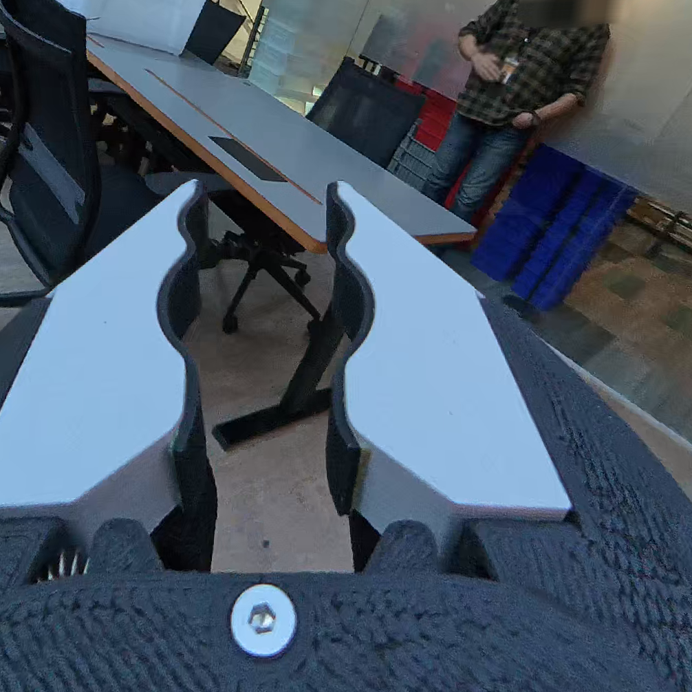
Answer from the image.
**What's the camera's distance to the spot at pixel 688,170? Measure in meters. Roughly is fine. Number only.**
2.69

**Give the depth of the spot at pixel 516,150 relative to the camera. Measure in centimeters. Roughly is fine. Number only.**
285

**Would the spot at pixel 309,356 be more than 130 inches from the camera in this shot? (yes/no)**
no

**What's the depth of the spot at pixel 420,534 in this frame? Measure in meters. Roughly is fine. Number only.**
0.07

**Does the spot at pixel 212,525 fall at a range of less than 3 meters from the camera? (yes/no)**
yes

